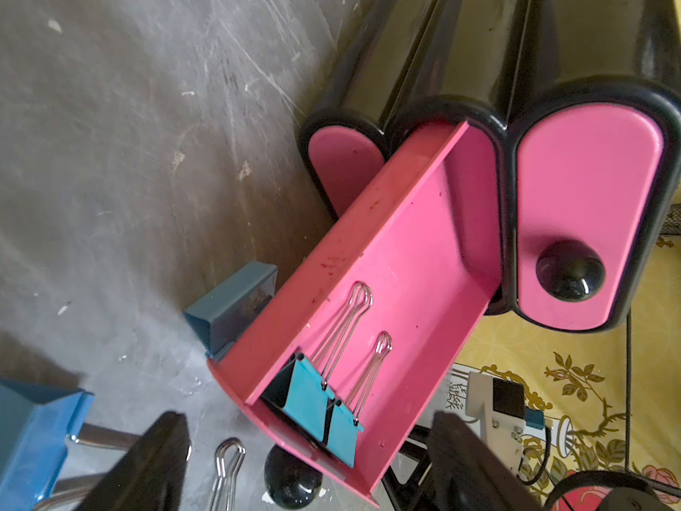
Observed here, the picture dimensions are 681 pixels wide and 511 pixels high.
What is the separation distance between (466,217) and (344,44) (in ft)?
0.500

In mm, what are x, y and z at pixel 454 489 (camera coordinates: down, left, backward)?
(45, -23, -82)

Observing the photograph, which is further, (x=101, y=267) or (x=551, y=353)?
(x=551, y=353)

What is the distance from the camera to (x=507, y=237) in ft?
0.746

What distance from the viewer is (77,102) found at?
11.5 centimetres

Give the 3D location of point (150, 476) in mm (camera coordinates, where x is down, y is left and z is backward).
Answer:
(47, 44, -82)

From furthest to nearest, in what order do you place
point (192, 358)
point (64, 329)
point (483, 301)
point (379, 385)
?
point (483, 301) > point (379, 385) > point (192, 358) > point (64, 329)

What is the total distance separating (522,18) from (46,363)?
0.922ft

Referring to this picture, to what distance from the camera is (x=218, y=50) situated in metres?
0.166

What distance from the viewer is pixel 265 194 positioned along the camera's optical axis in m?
0.209

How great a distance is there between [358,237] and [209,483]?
14.9cm

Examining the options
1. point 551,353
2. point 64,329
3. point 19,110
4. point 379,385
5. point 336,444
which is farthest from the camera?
point 551,353

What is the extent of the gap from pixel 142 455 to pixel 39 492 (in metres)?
0.073

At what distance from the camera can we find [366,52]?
228mm

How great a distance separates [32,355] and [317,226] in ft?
0.595

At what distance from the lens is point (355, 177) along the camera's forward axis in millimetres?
230

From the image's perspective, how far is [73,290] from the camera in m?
0.122

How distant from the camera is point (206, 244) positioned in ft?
0.572

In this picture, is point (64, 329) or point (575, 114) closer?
point (64, 329)

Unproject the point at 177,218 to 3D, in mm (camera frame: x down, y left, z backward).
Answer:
(-16, 75, -157)

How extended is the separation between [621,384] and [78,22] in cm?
90.2

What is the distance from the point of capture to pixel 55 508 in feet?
0.413

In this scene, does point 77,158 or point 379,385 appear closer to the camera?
point 77,158
